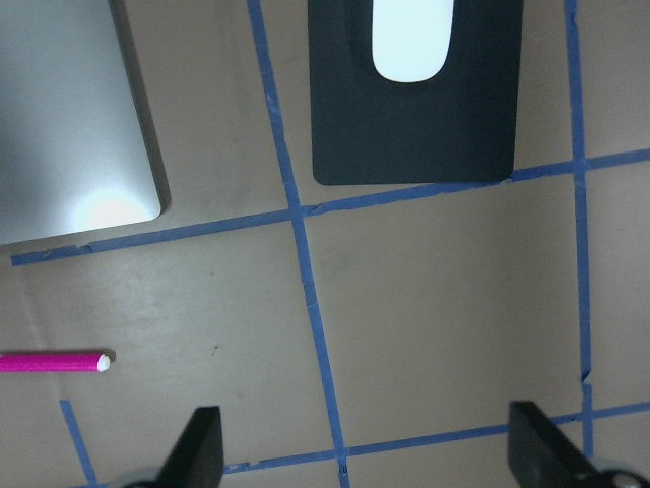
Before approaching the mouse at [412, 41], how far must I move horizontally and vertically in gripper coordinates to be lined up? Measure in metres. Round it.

right 0.05; up 0.19

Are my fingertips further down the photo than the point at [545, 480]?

no

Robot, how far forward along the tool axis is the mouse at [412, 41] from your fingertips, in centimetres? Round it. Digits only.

21

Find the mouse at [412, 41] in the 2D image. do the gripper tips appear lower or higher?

lower

